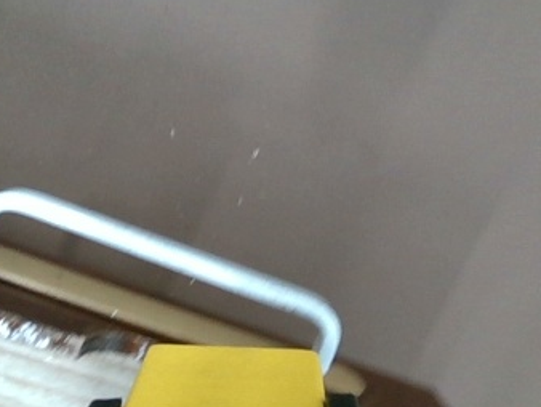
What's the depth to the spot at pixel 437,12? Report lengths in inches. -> 15.4
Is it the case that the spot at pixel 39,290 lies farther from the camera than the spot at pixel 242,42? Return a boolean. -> false
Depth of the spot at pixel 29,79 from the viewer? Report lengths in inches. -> 14.9
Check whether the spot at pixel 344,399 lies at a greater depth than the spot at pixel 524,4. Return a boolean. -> false
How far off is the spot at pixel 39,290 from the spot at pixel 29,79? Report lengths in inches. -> 7.1
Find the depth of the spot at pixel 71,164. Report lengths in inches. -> 15.5
